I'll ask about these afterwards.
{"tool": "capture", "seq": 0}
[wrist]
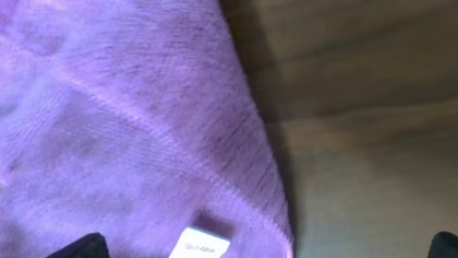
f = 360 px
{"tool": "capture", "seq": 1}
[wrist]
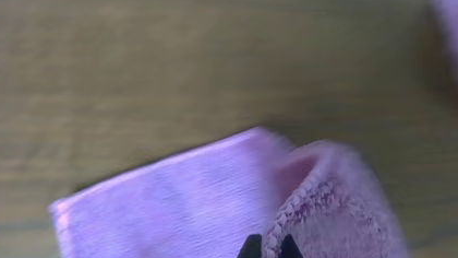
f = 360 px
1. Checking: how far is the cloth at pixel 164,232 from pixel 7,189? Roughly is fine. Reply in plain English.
Roughly 9 centimeters.
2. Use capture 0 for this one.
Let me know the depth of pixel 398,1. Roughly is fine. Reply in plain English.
I'd say 15 centimeters.
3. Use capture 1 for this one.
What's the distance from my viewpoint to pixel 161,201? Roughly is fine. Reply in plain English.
The camera is 21 centimeters from pixel 161,201.
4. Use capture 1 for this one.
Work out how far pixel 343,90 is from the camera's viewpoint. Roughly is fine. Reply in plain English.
Its depth is about 23 centimeters.
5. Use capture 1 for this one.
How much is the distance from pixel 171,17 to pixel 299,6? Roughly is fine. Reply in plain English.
About 9 centimeters.
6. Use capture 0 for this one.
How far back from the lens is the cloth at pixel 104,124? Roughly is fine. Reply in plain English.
Roughly 18 centimeters.
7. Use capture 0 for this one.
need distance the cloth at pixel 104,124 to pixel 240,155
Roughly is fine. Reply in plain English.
They're about 8 centimeters apart.
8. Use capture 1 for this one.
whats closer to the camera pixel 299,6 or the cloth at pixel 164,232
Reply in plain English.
It looks like the cloth at pixel 164,232 is nearer.
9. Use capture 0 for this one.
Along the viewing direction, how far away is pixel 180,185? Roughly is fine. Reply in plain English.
Depth: 17 centimeters.
